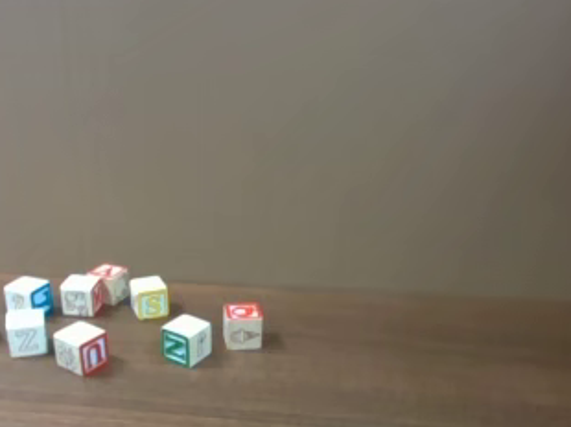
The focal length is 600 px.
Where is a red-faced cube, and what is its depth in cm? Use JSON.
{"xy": [244, 319], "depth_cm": 50.5}
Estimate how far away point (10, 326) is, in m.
0.485
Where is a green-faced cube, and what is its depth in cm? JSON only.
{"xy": [186, 335], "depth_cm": 47.9}
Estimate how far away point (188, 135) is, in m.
0.577
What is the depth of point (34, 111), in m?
0.580
